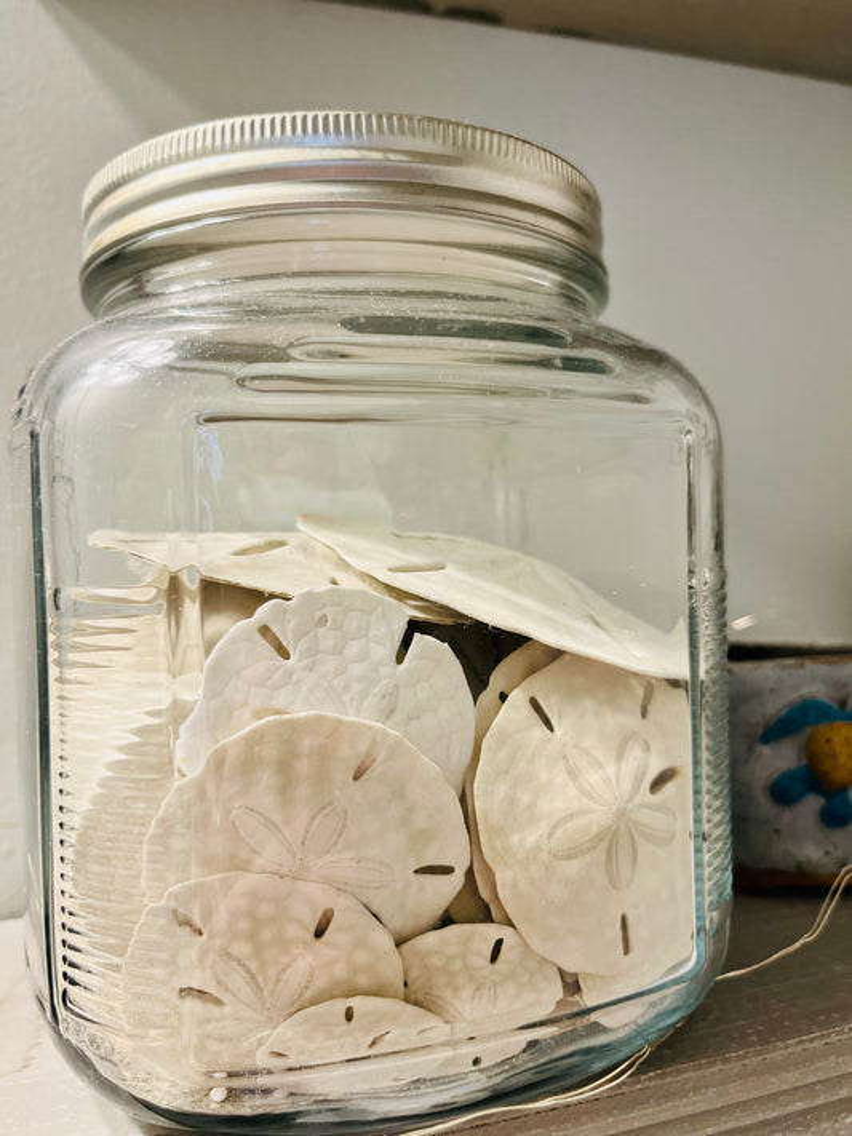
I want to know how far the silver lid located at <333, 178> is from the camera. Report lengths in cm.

33.6 cm from the camera.

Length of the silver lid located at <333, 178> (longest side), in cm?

It measures roughly 10.8 cm.

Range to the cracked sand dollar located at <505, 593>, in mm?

The camera is 326 mm from the cracked sand dollar located at <505, 593>.

